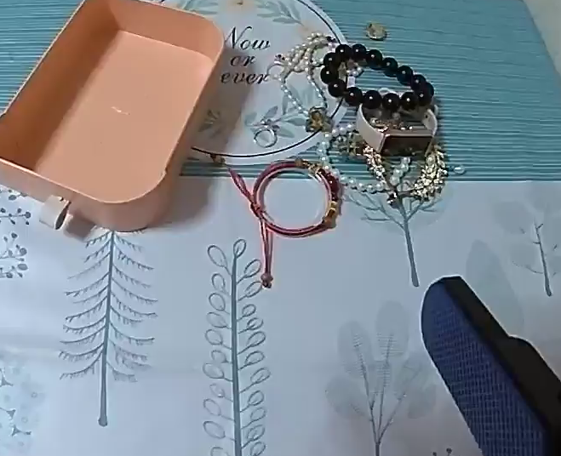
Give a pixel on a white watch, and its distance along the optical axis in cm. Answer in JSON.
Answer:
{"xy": [400, 136], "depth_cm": 38.3}

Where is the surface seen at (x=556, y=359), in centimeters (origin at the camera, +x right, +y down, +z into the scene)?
(21.7, 11.0, 36.3)

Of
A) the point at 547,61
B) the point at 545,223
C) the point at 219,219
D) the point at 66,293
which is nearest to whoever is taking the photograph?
the point at 66,293

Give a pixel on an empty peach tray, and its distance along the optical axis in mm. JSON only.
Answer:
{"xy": [64, 153], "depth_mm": 370}

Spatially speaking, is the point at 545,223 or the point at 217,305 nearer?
the point at 217,305

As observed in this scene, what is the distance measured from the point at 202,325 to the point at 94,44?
0.829ft

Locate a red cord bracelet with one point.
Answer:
(294, 200)

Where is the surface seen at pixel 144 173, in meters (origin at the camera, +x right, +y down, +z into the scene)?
(-0.099, -0.039, 0.373)

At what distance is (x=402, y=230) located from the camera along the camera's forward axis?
38.7cm

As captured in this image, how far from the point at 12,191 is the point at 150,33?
0.180 metres

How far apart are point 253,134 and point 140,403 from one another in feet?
0.706

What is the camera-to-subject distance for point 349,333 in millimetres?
353

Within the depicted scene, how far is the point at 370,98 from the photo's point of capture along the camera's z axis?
0.394m

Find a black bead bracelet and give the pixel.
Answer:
(379, 76)

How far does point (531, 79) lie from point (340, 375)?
0.341m

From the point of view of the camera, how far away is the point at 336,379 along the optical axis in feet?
1.116

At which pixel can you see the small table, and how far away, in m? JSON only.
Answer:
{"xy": [166, 408], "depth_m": 0.317}

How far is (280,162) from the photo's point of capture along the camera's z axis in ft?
1.288

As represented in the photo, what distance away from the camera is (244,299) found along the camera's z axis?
352mm

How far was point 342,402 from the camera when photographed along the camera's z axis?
1.097 feet

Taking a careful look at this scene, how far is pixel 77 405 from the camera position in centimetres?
30.8

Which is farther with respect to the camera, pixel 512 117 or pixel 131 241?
pixel 512 117
